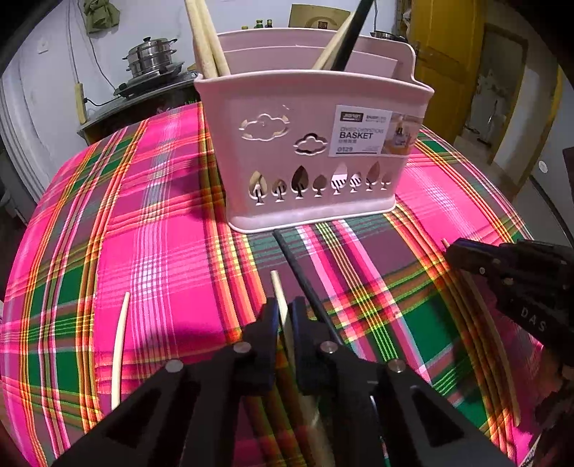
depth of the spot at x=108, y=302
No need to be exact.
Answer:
~12cm
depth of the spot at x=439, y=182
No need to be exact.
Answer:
~20cm
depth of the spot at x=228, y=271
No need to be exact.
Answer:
~14cm
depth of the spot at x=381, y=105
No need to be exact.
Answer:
~10cm
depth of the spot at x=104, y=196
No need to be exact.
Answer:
~20cm
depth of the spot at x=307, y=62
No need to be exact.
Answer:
~11cm
